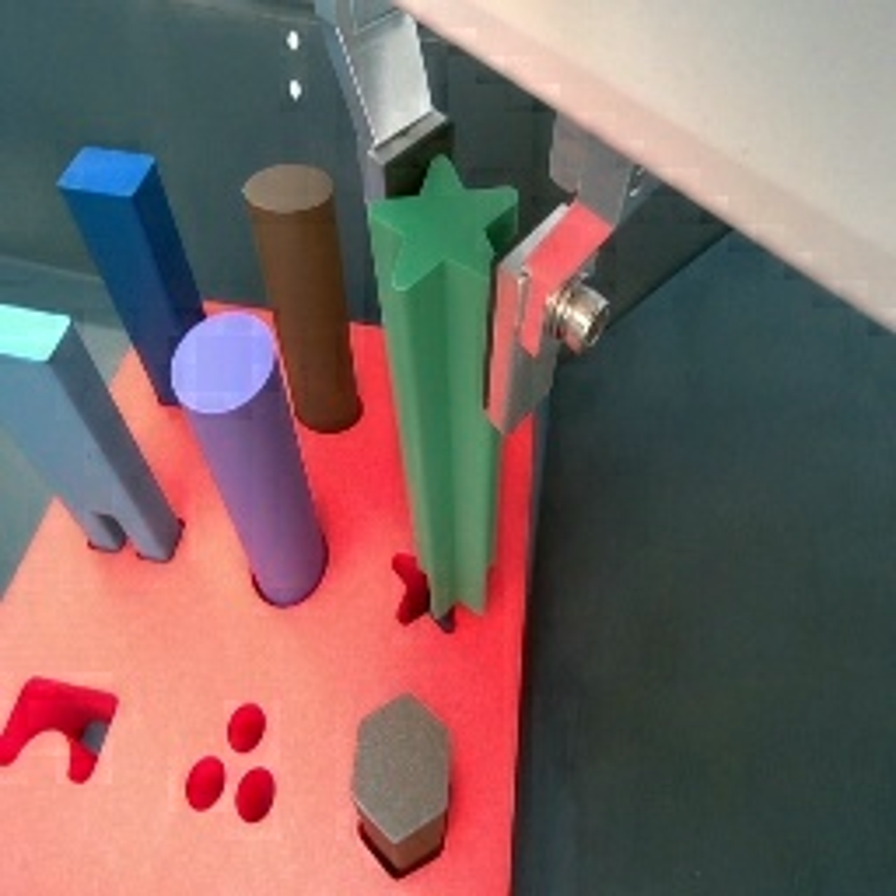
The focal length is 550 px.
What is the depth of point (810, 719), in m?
0.17
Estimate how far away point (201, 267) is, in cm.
38.8
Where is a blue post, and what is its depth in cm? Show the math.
Location: (120, 208)
Opposite edges: (109, 285), (185, 250)
Size in the image = √((185 - 109)² + (285 - 250)²) = 84 px
Physical size ≈ 3.4 cm
Distance = focal length · physical size / size in the image = 550 · 3.4 / 84 = 22.3 cm
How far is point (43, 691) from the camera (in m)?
0.23
